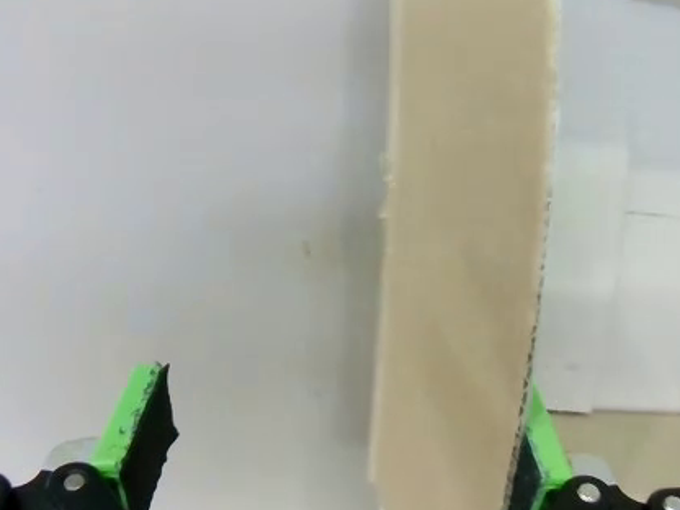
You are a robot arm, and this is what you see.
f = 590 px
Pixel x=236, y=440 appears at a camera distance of 38.1 cm.
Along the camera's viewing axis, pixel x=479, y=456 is 12.8 cm out.
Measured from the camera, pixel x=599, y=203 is 31.8 cm away.
